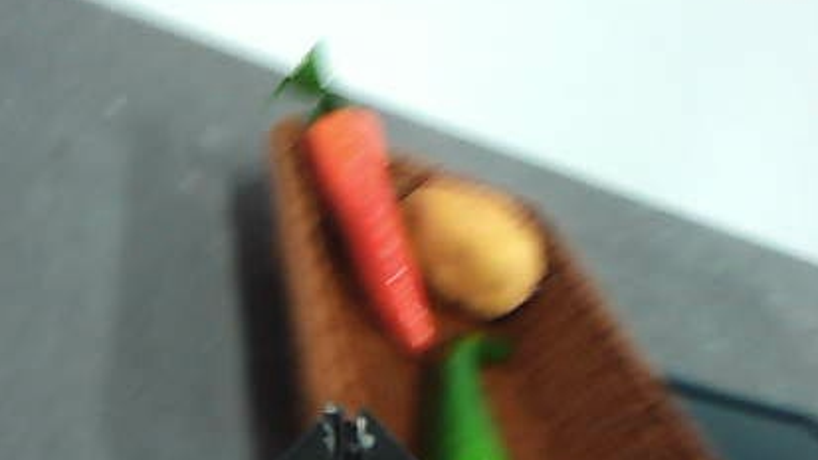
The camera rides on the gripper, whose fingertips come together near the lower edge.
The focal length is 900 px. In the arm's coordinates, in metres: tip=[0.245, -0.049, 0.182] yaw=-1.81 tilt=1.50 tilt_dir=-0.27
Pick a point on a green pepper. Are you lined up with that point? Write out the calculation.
Green pepper: pixel (462, 447)
Going straight down, the gripper lands: below the picture
Gap right in the picture ≈ 0.099 m
Gap up in the picture ≈ 0.187 m
Picture right, in the arm's axes = (cos(yaw), sin(yaw)) = (cos(-1.81), sin(-1.81)) = (-0.237, -0.972)
Picture up, in the arm's axes = (-sin(yaw), cos(yaw)) = (0.972, -0.237)
Move = gap right * picture right + gap up * picture up = 0.099 * (-0.237, -0.972) + 0.187 * (0.972, -0.237) = (0.158, -0.141) m
Goal = tip + move = (0.245, -0.049) + (0.158, -0.141) = (0.403, -0.190) m
Distance to move = sqrt(0.158^2 + (-0.141)^2) = 0.212 m
Lined up (within 0.02 m)? 0.212 >= 0.02, so no
